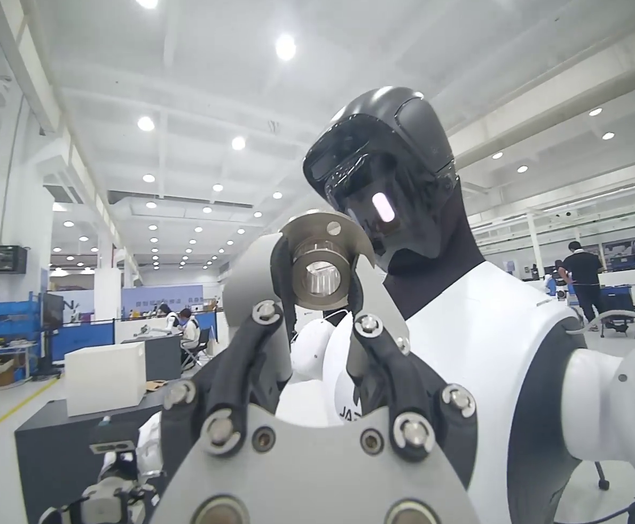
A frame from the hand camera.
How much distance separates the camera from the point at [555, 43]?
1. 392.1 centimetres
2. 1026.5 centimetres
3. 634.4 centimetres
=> 1
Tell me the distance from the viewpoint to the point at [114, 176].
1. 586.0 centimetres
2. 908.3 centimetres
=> 1
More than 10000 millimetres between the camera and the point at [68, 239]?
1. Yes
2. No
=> 2
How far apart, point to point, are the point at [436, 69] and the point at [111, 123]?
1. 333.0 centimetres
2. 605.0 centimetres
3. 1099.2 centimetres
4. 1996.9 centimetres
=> 2
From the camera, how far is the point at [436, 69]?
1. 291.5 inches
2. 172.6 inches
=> 2
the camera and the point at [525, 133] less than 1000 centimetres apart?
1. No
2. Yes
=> 2
